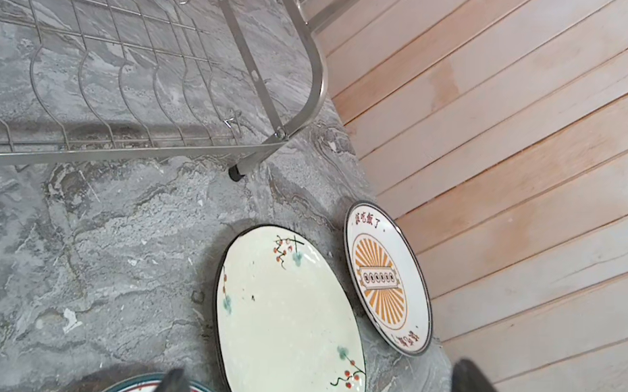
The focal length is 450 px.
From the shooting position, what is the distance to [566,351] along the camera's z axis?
688 millimetres

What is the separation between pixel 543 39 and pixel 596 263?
313 mm

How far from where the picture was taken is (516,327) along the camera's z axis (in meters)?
0.717

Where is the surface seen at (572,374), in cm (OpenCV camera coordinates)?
(37.4, 23.4, 68.8)

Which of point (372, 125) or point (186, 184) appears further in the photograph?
point (372, 125)

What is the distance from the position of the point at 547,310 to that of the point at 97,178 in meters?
0.636

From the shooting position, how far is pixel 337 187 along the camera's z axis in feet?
2.121

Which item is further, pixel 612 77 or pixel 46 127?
pixel 612 77

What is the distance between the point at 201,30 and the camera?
21.28 inches

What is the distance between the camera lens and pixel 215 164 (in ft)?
1.537

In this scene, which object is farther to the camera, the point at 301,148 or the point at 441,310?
the point at 441,310

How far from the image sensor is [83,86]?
375mm

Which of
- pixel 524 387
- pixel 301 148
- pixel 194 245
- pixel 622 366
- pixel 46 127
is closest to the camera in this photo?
pixel 46 127

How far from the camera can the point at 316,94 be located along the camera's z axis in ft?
1.366

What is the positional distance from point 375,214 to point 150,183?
0.350 m

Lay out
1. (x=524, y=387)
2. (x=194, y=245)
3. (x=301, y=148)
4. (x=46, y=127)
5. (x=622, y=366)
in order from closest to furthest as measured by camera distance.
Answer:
(x=46, y=127)
(x=194, y=245)
(x=301, y=148)
(x=622, y=366)
(x=524, y=387)

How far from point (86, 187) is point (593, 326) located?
676 millimetres

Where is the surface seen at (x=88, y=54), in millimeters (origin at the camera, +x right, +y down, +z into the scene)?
(-199, -118, 391)

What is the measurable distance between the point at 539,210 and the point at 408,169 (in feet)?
0.682

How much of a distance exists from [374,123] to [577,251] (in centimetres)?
35.9

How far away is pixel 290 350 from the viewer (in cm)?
44.7

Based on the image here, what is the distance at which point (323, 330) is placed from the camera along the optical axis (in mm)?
494

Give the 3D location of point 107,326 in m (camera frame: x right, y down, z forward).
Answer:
(-0.138, 0.079, 0.322)
